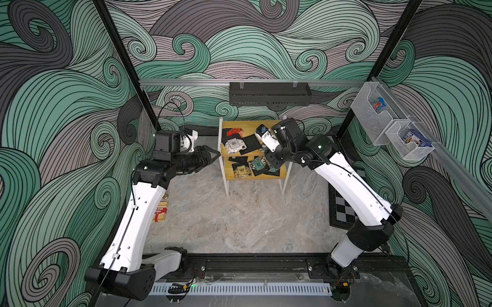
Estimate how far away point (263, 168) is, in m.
0.864
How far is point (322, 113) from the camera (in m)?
1.154
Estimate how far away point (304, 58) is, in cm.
90.1
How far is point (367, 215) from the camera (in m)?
0.424
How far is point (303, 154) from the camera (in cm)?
45.5
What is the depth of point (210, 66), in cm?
93.2
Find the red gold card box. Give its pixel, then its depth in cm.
(160, 210), 89.1 cm
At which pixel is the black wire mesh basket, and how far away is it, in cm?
(244, 94), 97.1 cm
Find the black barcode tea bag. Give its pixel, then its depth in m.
(240, 162), 0.901 m
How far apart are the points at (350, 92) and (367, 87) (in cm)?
18.4
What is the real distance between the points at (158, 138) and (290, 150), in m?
0.360
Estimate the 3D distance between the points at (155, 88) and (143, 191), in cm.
77.1
